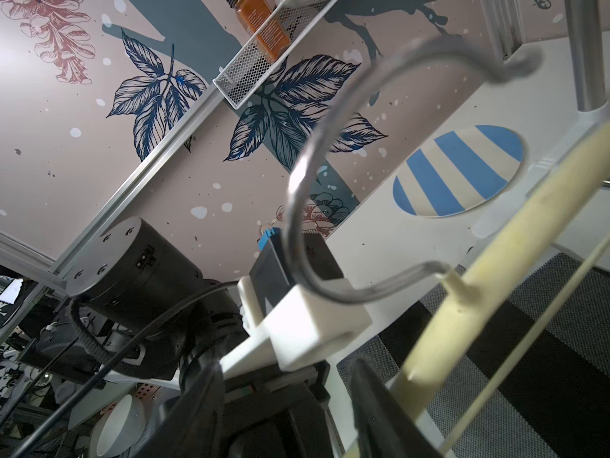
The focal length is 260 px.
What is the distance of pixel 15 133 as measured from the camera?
40.1 cm

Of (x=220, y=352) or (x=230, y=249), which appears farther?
(x=230, y=249)

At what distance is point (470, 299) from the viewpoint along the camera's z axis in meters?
0.083

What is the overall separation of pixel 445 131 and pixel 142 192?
0.640 m

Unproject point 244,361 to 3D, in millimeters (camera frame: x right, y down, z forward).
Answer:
(-29, 58, 120)

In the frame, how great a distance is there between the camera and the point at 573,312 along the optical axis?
0.913 feet

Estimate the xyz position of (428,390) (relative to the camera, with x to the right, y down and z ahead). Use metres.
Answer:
(0.040, 0.049, 0.087)

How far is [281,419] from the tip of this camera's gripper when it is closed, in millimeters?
55

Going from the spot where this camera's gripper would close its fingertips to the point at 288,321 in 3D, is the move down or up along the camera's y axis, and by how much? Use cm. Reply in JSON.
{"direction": "up", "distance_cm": 1.7}

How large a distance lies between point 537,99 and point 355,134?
0.310 metres

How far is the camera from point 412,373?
8.9 centimetres

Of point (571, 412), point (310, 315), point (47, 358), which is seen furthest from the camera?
point (47, 358)

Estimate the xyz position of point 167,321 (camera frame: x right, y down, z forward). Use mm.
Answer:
(-94, 58, 167)

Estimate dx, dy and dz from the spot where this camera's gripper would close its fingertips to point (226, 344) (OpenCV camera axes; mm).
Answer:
(-46, 23, 74)

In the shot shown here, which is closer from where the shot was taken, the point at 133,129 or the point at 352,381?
the point at 352,381

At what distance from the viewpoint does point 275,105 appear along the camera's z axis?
0.518 m

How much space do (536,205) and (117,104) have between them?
571 mm

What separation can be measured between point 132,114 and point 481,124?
0.651 metres

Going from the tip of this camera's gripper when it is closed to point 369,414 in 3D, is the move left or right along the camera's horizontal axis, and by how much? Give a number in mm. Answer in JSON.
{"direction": "right", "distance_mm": 25}

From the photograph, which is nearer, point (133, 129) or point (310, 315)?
point (310, 315)

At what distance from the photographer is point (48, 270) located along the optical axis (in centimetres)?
47.9

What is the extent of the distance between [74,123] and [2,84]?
0.327ft

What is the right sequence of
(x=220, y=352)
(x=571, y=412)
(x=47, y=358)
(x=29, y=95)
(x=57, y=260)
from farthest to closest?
1. (x=57, y=260)
2. (x=29, y=95)
3. (x=47, y=358)
4. (x=571, y=412)
5. (x=220, y=352)

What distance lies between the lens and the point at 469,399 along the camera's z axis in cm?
28.9

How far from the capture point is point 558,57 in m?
0.485

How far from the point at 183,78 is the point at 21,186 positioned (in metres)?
0.352

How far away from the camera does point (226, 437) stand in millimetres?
113
